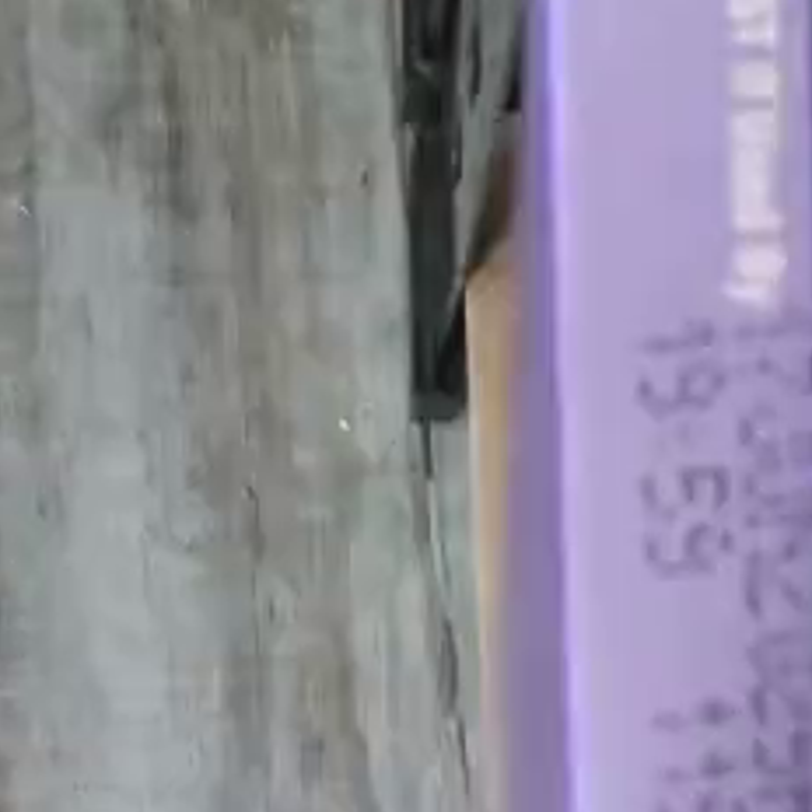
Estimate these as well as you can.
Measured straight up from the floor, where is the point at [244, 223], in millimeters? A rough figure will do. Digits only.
0
